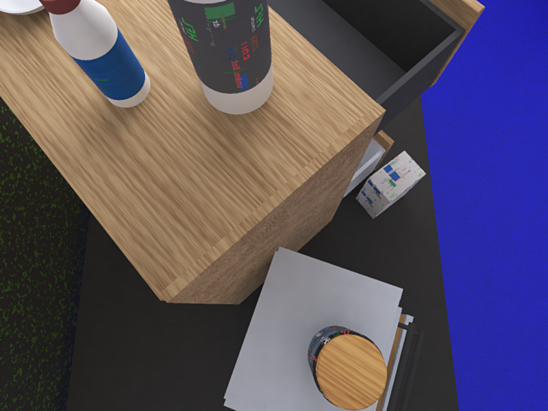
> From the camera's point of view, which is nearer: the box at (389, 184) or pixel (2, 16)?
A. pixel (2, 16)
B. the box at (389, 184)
A.
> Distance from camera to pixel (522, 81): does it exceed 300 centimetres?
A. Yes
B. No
B.
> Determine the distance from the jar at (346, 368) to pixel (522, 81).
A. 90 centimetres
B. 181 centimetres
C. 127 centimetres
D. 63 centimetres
B.
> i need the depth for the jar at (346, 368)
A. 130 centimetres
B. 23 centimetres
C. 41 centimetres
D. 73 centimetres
C.
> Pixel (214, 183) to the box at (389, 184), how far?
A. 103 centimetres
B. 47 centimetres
B.
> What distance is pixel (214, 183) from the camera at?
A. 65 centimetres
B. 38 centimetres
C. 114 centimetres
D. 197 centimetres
B.
